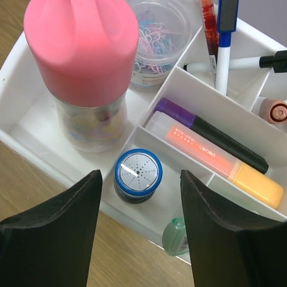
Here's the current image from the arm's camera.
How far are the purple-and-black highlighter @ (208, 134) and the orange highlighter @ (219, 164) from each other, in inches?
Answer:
The 3D distance between the purple-and-black highlighter @ (208, 134) and the orange highlighter @ (219, 164) comes to 1.1 inches.
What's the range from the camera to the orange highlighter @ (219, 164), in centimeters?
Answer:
From the viewpoint of this photo, the orange highlighter @ (219, 164) is 17.2 centimeters away.
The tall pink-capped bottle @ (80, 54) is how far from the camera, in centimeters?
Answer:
Seen from the camera, the tall pink-capped bottle @ (80, 54) lies at a depth of 7.9 centimeters.
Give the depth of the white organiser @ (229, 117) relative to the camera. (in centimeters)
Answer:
The estimated depth of the white organiser @ (229, 117) from the camera is 18.1 centimeters.
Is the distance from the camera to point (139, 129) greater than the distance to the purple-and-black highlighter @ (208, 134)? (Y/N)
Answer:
N
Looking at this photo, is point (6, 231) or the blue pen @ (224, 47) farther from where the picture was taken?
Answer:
Comparing the blue pen @ (224, 47) and point (6, 231), the more distant object is the blue pen @ (224, 47).
